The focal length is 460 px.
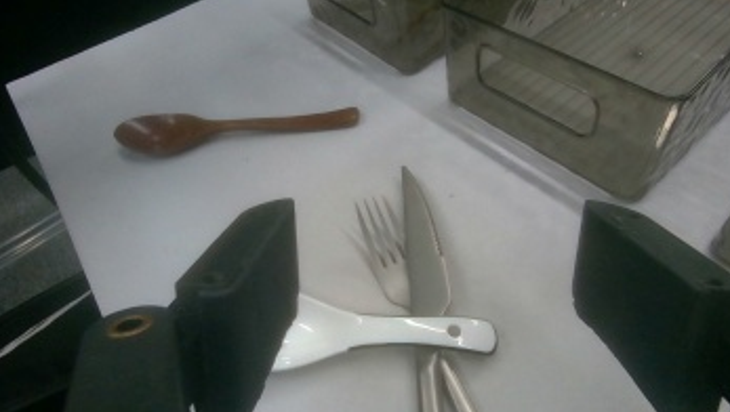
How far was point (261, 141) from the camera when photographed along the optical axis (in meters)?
0.342

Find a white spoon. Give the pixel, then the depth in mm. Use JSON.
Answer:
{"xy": [371, 331], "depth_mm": 217}

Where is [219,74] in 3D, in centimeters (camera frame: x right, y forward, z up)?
(-12.7, 40.7, 11.6)

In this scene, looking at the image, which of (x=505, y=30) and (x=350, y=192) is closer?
(x=505, y=30)

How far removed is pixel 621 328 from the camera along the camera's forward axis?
0.081 m

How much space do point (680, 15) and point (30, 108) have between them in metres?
0.561

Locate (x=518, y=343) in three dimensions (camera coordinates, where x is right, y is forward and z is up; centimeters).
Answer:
(7.4, 21.6, -6.6)

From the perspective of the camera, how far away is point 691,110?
209mm

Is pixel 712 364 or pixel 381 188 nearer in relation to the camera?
pixel 712 364

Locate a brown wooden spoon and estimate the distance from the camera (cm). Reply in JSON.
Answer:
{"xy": [224, 129], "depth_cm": 34.9}

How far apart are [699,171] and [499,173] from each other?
0.116 meters

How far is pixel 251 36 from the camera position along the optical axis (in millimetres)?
439

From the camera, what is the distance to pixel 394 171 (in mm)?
300

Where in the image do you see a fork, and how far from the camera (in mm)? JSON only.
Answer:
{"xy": [388, 251], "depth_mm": 262}

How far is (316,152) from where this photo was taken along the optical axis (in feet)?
1.065

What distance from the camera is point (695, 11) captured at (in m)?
0.346

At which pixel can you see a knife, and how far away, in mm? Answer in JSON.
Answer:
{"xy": [426, 255], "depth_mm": 242}

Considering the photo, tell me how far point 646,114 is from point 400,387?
0.565ft

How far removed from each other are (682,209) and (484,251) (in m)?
0.113

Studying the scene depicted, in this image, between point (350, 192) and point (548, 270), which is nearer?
point (548, 270)

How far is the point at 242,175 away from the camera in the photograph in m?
0.324
